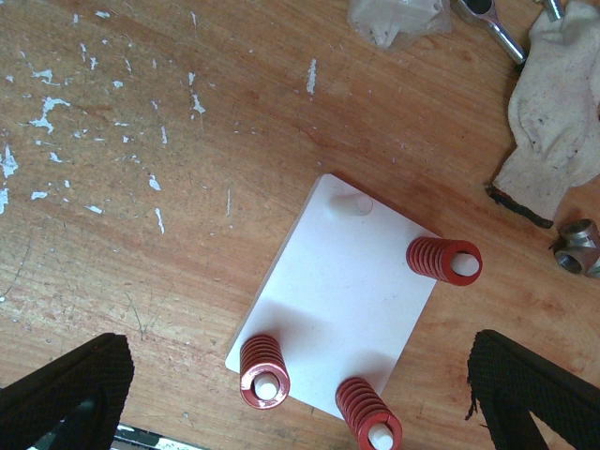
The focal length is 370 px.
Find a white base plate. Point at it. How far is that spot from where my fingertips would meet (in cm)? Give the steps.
Where the fingertips would meet: pixel (300, 348), depth: about 9.6 cm
White base plate: pixel (340, 300), depth: about 27.3 cm
Forward = object depth - fingertip depth = 27.3 - 9.6 = 17.7 cm
Right of the fingertips: about 3.2 cm
Down from the fingertips: about 2.5 cm
Distance = sqrt(forward^2 + right^2 + down^2) = sqrt(17.7^2 + 3.2^2 + 2.5^2) = 18.2 cm
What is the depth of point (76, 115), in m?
0.253
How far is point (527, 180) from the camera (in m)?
0.306
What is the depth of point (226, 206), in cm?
27.2
